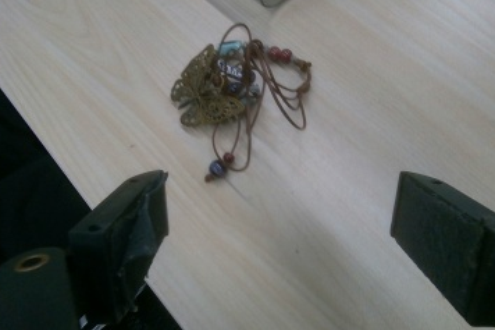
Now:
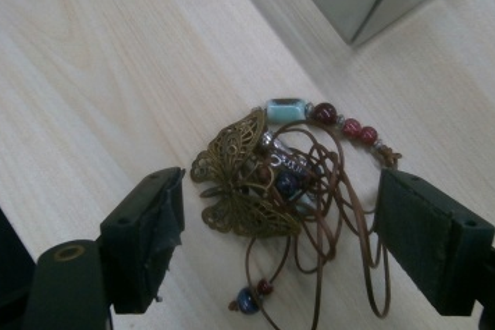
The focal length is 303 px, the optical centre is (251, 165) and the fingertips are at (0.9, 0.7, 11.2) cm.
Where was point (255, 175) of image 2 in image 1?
[211, 81]
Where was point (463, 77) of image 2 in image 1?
[346, 16]
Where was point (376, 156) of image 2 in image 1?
[295, 69]
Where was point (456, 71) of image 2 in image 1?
[341, 14]
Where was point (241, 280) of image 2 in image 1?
[210, 158]
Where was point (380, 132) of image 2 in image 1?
[293, 52]
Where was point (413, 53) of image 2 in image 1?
[311, 8]
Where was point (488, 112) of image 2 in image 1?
[367, 33]
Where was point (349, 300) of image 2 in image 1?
[290, 159]
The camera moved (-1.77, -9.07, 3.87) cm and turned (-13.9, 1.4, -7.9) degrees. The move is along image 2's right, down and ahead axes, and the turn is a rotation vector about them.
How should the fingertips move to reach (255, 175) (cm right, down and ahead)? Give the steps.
Match in image 1: (211, 81)
Lens distortion: small
Corrected for the turn = (211, 81) rotated by (13.9, -1.4, 7.9) degrees = (217, -12)
Parallax in y = -12 - 175 = -187 px
Pixels from centre = -12 - 165 = -177 px
Depth = (focal length * move down - pixels from centre * move ahead) / parallax = (303 * (-9.07) - (-177) * 3.87) / (-187) = (-2748.21 - (-684.99)) / (-187) = -2063.22 / (-187) = 11.0 cm
Right of the camera = (x - centre x) * depth / focal length = (255 - 251) * 11.0 / 303 = 0.1 cm
Down from the camera = (y - centre y) * depth / focal length = (175 - 165) * 11.0 / 303 = 0.4 cm
Offset = (right, down, depth) - fingertips = (0.1, 0.4, 11.0) - (0.9, 0.7, 11.2) = (-0.8, -0.3, -0.2) cm
Would the fingertips close on that exact spot? yes
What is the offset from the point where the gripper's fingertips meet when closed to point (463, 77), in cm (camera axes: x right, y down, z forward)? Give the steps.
Match in image 1: (346, 16)
Lens distortion: small
Corrected for the turn = (346, 16) rotated by (13.9, -1.4, 7.9) degrees = (381, -70)
Parallax in y = -70 - 77 = -147 px
Pixels from centre = -70 - 165 = -235 px
Depth = (focal length * move down - pixels from centre * move ahead) / parallax = (303 * (-9.07) - (-235) * 3.87) / (-147) = (-2748.21 - (-909.45)) / (-147) = -1838.76 / (-147) = 12.5 cm
Right of the camera ≈ 8.9 cm
Down from the camera ≈ -3.7 cm
Offset = (right, down, depth) - fingertips = (8.9, -3.7, 12.5) - (0.9, 0.7, 11.2) = (8.0, -4.4, 1.3) cm
Would the fingertips close on that exact spot? no
